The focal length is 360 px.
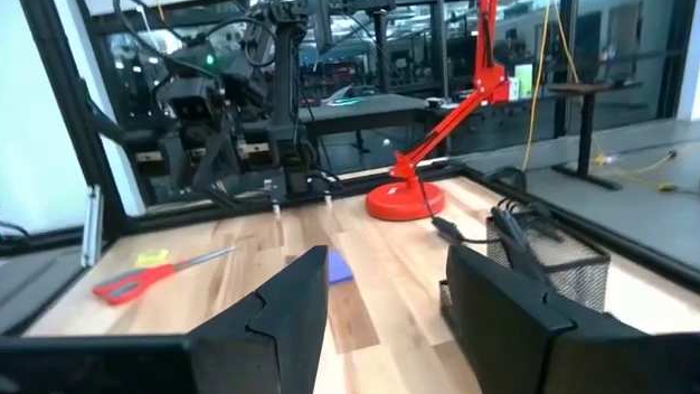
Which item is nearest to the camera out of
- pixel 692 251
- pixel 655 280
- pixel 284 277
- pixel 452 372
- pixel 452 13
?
pixel 284 277

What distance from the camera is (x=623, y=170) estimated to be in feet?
10.24

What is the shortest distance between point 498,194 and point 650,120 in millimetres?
5530

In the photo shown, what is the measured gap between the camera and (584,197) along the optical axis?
2695 millimetres

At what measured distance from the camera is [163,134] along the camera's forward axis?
0.45 meters

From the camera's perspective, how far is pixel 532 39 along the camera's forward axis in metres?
3.53

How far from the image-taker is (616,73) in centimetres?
441.4

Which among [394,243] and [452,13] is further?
[452,13]

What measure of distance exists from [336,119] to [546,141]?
380.2cm

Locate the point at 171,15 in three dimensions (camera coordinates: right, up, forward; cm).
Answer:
(-155.4, 158.3, 316.8)

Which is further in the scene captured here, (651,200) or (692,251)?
(651,200)

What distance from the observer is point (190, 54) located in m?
0.47

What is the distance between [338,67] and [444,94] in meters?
1.10

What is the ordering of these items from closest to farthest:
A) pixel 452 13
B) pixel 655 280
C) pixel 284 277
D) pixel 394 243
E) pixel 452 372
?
pixel 284 277 → pixel 452 372 → pixel 655 280 → pixel 394 243 → pixel 452 13

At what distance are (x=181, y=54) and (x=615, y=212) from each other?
2.81 m

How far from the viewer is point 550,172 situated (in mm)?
3303

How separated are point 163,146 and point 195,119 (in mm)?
49

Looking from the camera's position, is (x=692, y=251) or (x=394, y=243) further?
(x=692, y=251)

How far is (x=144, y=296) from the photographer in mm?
491

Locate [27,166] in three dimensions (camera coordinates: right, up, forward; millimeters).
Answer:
(-2155, 205, 2448)

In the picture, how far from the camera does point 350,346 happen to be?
0.35m

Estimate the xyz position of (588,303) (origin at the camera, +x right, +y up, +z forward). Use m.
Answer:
(0.189, -0.085, 0.279)

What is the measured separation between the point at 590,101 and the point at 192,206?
124.83 inches
